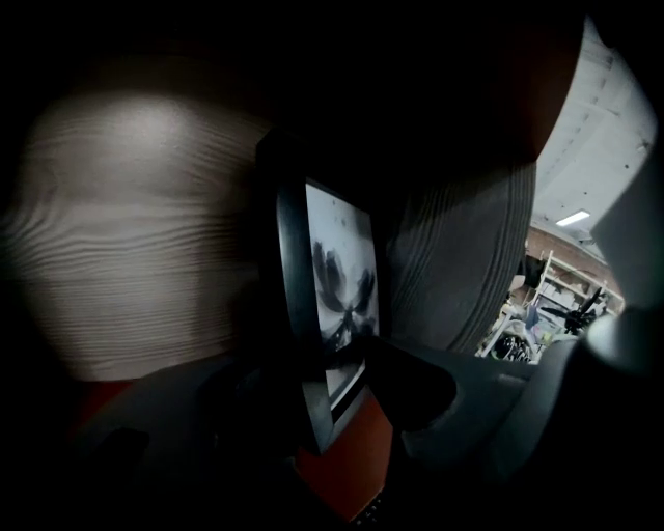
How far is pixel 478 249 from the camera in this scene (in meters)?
0.087

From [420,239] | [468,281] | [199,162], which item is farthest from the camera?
[420,239]

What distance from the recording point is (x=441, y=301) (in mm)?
106

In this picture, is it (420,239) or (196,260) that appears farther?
(420,239)

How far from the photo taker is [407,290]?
125 mm

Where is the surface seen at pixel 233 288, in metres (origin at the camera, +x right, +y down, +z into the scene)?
(-0.059, 0.015, 0.084)

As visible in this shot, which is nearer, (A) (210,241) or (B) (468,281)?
(A) (210,241)

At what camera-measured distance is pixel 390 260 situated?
0.446 feet

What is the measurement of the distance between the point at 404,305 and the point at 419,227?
2.64 inches

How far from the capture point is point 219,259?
0.248 ft

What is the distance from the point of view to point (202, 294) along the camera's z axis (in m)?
0.070

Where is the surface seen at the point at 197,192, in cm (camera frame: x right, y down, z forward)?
(-6.8, -3.6, 6.1)

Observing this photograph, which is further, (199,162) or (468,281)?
(468,281)

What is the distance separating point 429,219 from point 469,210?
0.031 meters

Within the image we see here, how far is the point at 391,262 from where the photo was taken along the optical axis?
5.35 inches

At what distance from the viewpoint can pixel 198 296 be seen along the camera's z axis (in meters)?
0.068

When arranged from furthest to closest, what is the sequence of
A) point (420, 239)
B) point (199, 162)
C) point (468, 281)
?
point (420, 239) > point (468, 281) > point (199, 162)

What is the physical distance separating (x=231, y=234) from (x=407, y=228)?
128 mm

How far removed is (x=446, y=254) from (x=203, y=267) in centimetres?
15.8

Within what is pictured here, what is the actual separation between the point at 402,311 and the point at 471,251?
7.4cm

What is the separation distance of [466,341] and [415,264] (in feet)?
0.244

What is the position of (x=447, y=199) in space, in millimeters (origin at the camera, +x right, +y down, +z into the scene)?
(87, -48, 99)

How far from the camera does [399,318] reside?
0.129 meters
